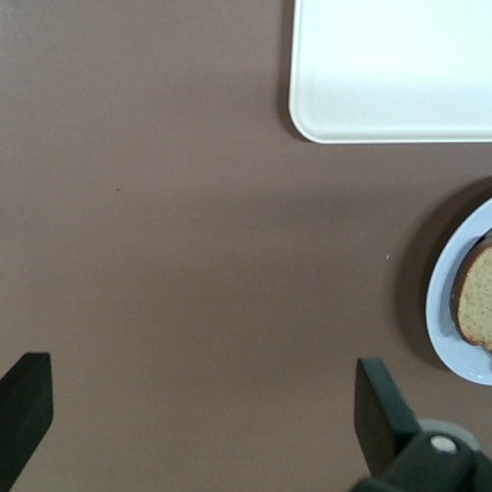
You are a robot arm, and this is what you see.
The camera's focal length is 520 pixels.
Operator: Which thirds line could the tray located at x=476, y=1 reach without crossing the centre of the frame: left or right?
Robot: Right
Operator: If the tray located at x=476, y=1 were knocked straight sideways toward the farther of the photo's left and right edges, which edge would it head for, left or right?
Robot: Left
